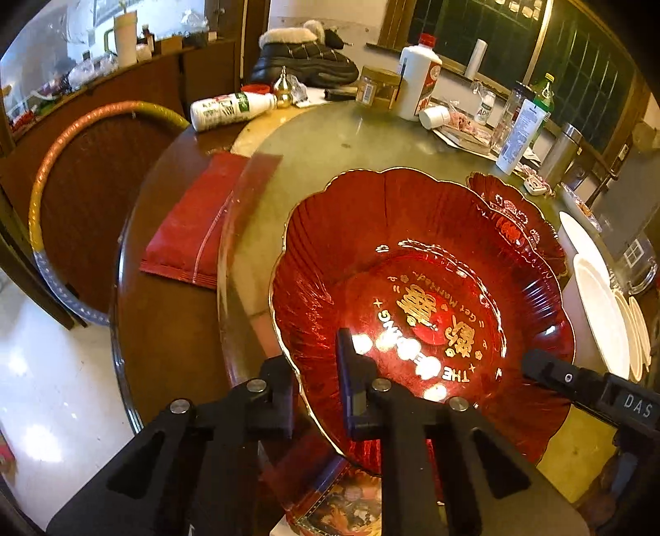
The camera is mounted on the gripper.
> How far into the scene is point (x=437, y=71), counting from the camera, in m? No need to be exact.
The depth is 0.32 m.
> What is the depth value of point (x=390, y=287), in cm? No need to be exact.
Approximately 16 cm.
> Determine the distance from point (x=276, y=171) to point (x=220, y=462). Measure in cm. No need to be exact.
My estimate is 27 cm.
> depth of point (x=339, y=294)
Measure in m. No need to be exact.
It's roughly 0.15 m from the lens.
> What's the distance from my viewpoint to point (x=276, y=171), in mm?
It's 265 mm away.
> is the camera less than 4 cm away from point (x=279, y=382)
no
